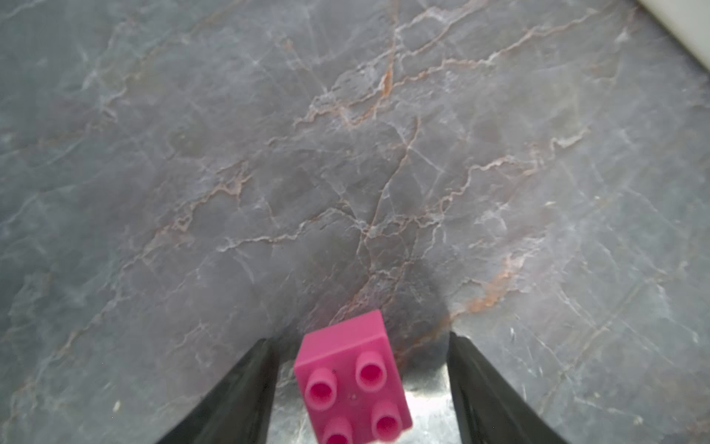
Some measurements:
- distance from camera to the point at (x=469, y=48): 10 cm.
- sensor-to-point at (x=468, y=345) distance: 9 cm.
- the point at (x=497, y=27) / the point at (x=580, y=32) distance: 3 cm.
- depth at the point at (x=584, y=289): 10 cm.
